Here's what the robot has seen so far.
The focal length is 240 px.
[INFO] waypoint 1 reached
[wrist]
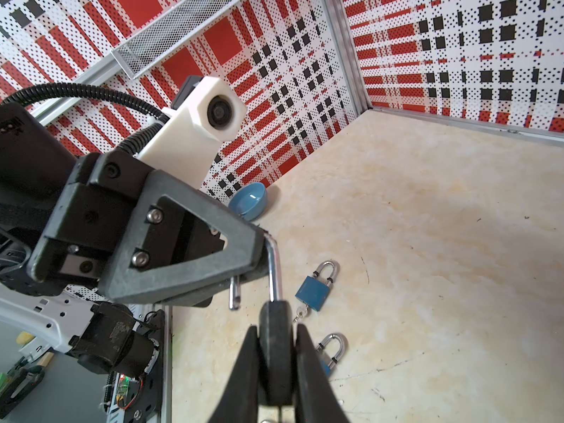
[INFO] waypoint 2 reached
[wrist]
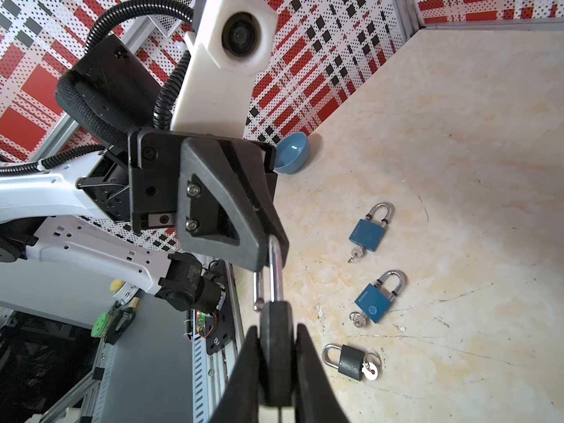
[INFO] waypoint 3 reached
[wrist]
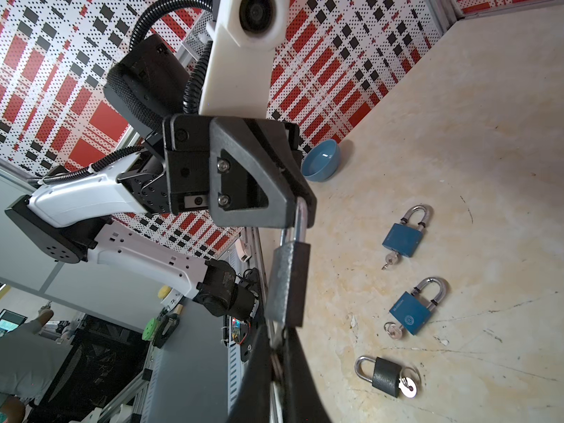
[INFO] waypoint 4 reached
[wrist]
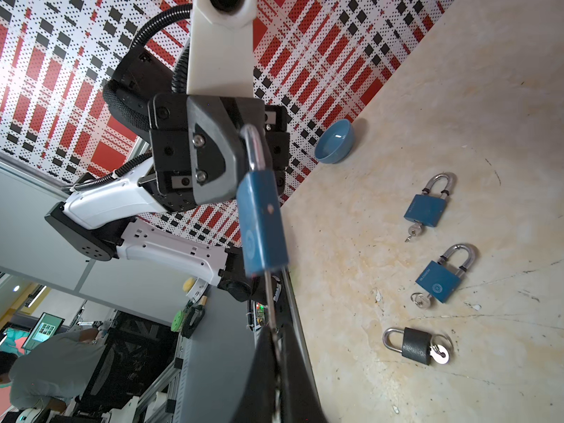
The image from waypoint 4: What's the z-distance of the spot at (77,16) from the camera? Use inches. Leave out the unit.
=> 19.3
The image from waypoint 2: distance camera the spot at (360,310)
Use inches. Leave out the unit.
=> 13.8
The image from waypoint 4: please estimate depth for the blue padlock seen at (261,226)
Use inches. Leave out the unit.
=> 3.2
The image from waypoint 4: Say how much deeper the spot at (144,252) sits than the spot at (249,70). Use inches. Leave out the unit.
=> 10.1
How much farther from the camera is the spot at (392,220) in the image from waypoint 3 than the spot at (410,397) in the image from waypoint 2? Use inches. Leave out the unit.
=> 5.5
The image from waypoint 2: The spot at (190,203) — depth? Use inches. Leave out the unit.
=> 5.4
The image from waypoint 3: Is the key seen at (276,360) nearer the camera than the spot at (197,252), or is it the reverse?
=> key seen at (276,360)
